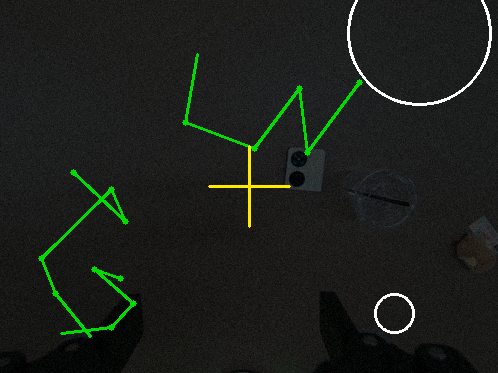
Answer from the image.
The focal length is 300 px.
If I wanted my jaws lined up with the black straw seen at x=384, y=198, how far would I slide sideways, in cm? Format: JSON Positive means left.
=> {"left_cm": -22.5}
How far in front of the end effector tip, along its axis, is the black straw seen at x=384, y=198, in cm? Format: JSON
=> {"result_cm": 31.2}
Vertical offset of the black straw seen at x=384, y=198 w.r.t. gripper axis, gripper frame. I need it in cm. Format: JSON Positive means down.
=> {"down_cm": -0.6}
